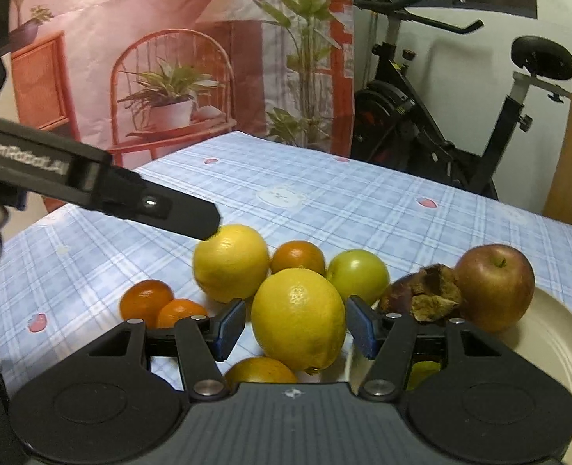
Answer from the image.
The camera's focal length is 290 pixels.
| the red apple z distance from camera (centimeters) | 13.9 |
